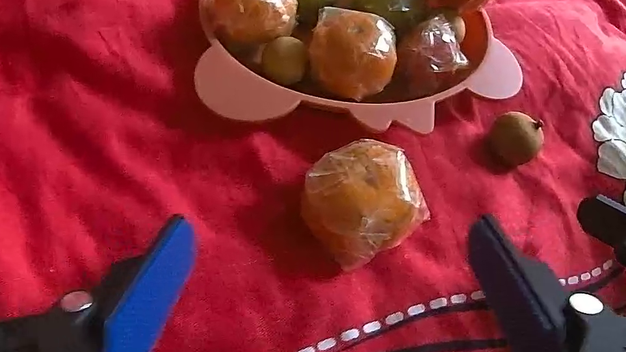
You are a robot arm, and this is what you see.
What is the distance between the red bedspread @ (6, 93) and the pink bowl @ (238, 88), measured point to point? A rough figure will do. Spell it out.

Twelve centimetres.

What would you say the width of the wrapped orange @ (361, 201) is? A rough figure will do. Spell it out.

Four centimetres.

Okay, the wrapped orange @ (361, 201) versus the pink bowl @ (238, 88): which one's closer to the camera?

The wrapped orange.

Can you estimate how far the small brown fruit @ (517, 139) is from the wrapped orange @ (361, 201)? A rough figure will do. Spell it out.

Nine centimetres.

